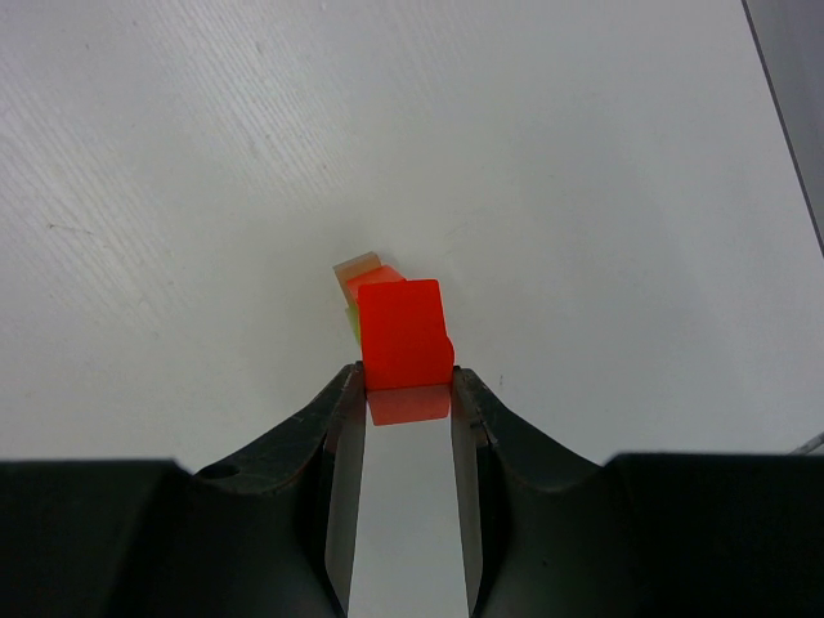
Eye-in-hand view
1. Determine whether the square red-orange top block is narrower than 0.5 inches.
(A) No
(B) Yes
(A)
